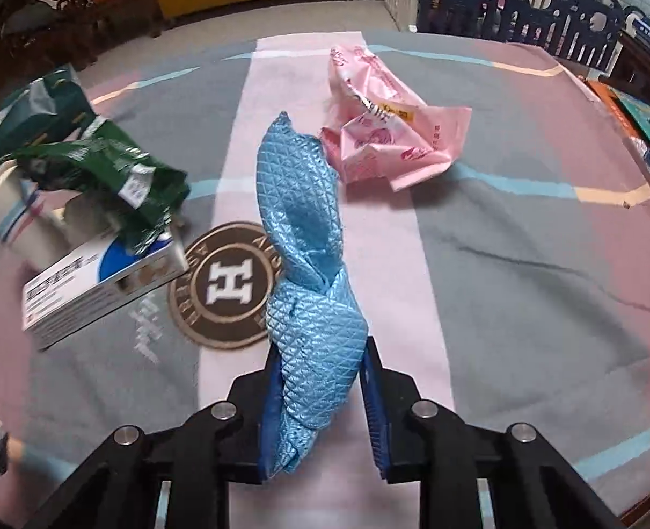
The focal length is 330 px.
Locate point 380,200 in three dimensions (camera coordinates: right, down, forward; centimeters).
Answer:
(3.6, -4.1, 20.9)

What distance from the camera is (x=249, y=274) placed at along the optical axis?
0.621 feet

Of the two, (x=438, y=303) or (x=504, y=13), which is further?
(x=504, y=13)

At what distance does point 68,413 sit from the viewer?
14.8cm

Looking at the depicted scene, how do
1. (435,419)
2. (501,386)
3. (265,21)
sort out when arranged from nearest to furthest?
(435,419)
(501,386)
(265,21)

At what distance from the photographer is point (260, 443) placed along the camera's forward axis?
68 mm

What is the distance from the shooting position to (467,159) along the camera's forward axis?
22.5 centimetres

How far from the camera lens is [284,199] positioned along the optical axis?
108 millimetres

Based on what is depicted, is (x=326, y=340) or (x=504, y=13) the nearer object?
(x=326, y=340)

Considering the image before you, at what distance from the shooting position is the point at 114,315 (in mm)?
180

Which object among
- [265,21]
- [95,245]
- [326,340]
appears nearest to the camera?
[326,340]

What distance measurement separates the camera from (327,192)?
10.9 cm

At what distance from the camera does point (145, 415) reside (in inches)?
5.92

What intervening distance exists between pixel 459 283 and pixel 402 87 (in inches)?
5.16

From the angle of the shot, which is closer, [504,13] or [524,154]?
[524,154]

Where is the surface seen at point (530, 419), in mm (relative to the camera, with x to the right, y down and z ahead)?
(110, 83, 138)

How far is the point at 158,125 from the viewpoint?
27.0 cm

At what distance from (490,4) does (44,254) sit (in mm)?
1600

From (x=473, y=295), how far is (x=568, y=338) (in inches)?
2.77

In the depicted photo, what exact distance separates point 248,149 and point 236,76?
129 mm

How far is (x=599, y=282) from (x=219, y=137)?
1.026ft

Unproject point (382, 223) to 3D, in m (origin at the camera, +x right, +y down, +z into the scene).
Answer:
(0.036, -0.025, 0.201)

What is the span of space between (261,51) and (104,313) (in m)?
0.326
